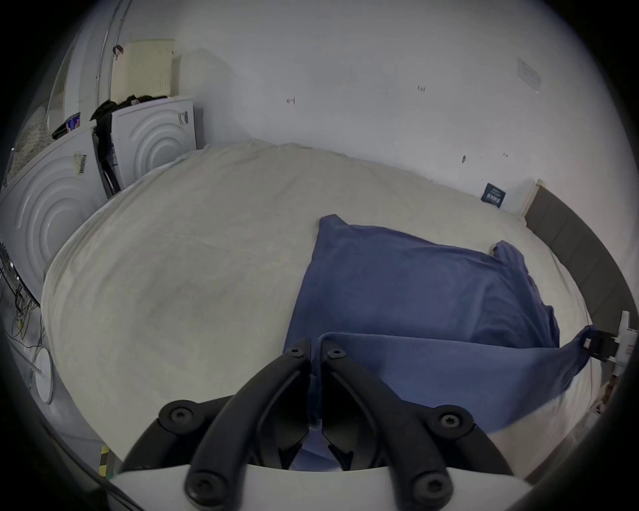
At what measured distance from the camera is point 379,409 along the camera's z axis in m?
0.047

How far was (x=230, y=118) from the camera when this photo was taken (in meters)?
0.727

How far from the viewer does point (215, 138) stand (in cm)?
79.1

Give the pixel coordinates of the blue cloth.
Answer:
(433, 373)

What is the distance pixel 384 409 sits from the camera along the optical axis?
4.7 centimetres

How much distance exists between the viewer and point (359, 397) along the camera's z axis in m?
0.055

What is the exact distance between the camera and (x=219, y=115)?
70.5 centimetres

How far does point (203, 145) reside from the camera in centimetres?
81.4
